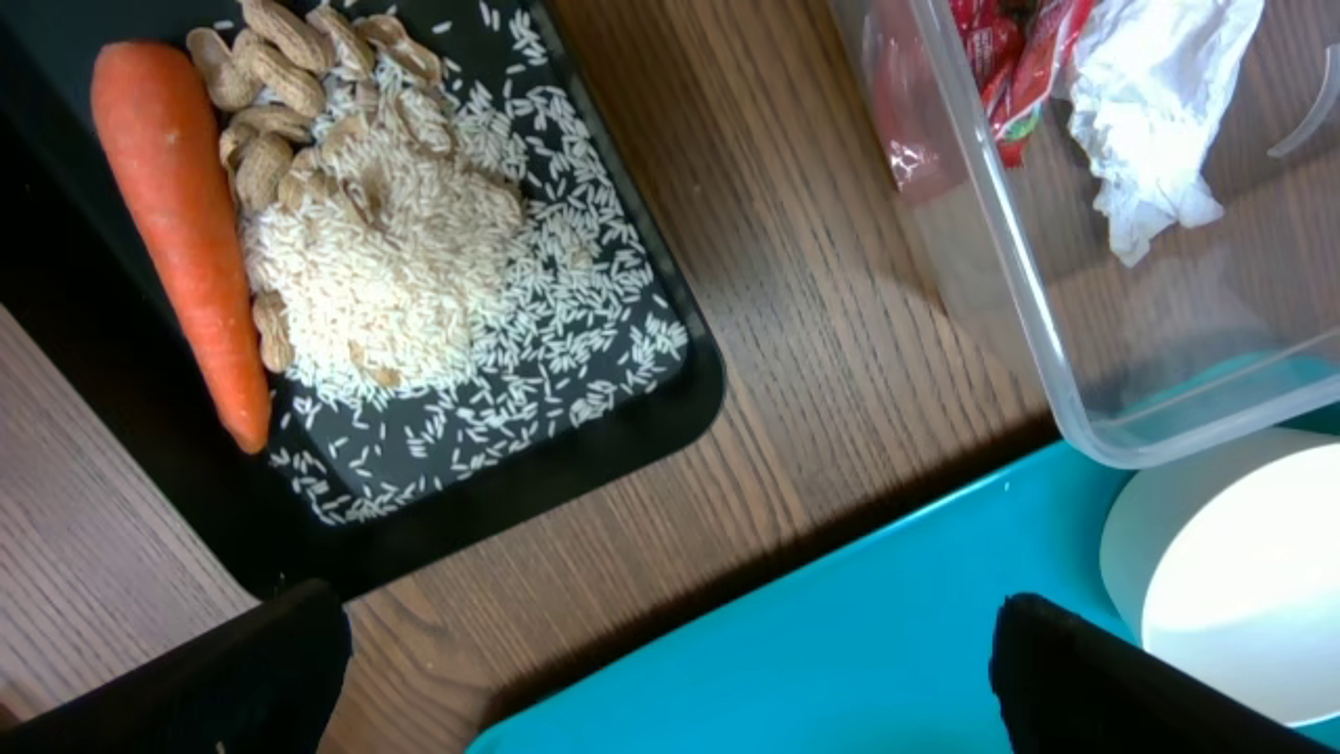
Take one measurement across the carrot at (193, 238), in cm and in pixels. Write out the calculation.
True span ≈ 13.3 cm
Opposite edges: (129, 43), (263, 447)
Span in pixels = √((263 - 129)² + (447 - 43)²) = 426 px
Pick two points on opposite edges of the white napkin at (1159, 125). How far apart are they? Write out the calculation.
True span ≈ 4.7 cm
Opposite edges: (1074, 108), (1213, 136)
Span in pixels = √((1213 - 1074)² + (136 - 108)²) = 142 px
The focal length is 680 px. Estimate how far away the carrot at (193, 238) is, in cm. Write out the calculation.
Depth = focal length · true span / span in pixels = 680 · 13.3 / 426 = 21.2 cm
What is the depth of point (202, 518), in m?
0.230
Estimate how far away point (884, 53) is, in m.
0.215
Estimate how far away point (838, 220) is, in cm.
24.5
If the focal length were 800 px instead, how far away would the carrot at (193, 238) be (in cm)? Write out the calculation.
Depth = focal length · true span / span in pixels = 800 · 13.3 / 426 = 25.0 cm
